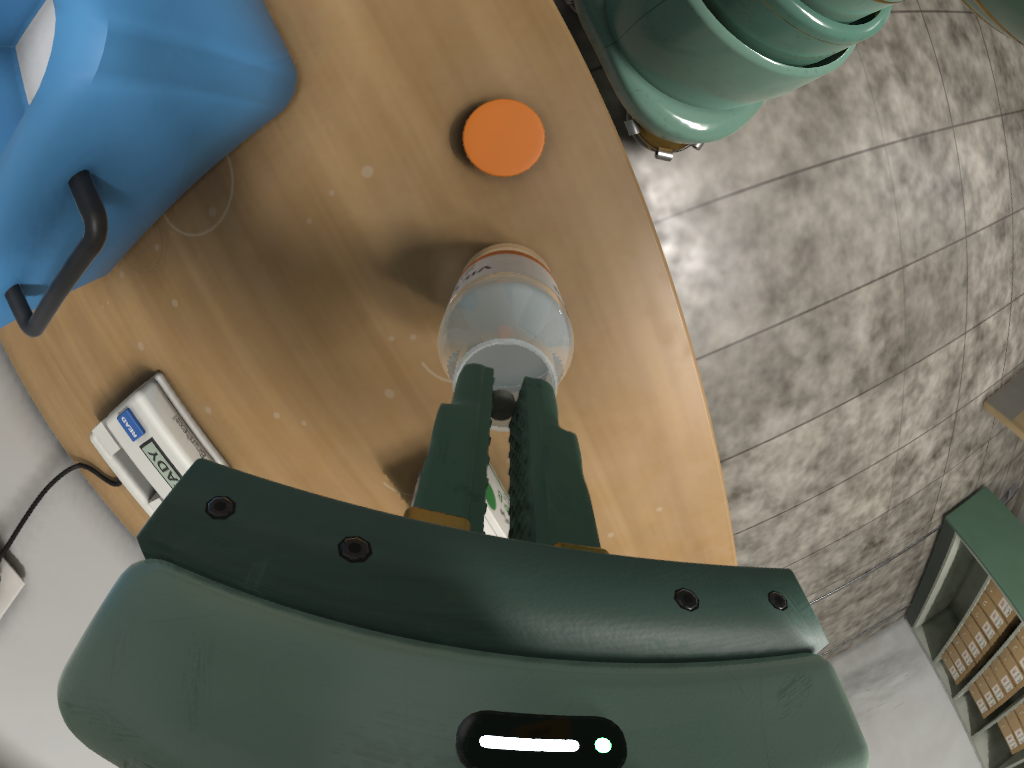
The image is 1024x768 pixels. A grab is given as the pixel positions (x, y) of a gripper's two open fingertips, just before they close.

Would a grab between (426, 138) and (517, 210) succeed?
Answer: No

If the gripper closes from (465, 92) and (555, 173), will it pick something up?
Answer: Yes

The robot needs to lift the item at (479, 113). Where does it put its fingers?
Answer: [[446, 148], [562, 131]]

